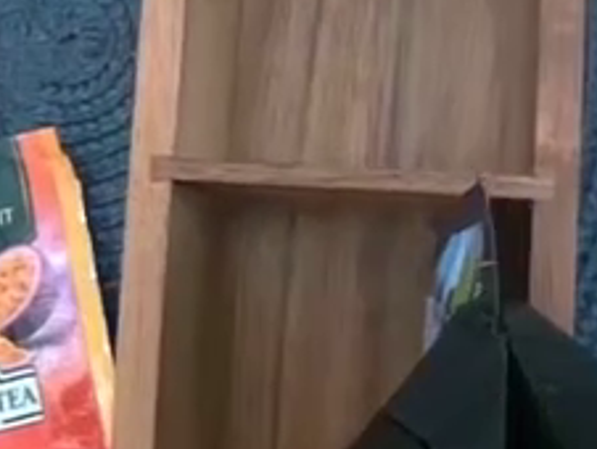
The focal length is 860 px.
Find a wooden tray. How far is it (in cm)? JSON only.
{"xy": [365, 11], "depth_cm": 19.6}
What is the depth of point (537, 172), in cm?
14.4
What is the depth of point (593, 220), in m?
0.195
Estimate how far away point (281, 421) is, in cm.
18.9
